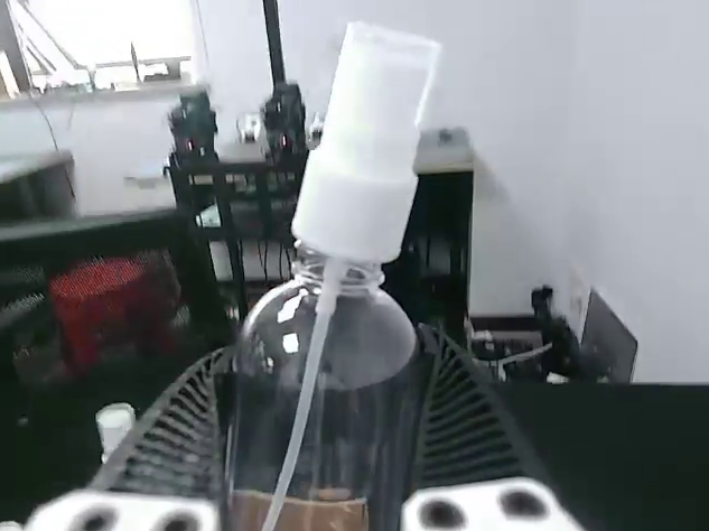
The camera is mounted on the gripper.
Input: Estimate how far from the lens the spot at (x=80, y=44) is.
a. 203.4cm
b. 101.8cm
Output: a
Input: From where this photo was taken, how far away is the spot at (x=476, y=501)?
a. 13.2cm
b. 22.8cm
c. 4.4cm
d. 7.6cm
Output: d
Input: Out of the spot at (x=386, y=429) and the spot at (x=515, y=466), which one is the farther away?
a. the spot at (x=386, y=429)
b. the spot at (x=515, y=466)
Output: a
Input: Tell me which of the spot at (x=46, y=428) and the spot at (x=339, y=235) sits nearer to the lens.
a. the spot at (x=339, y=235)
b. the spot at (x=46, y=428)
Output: a
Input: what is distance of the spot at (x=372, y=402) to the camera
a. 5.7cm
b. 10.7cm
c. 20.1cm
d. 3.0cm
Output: b
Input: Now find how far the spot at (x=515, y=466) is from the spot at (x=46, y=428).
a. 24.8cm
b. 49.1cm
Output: b
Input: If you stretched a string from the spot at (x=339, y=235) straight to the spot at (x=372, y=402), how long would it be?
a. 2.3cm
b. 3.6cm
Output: b
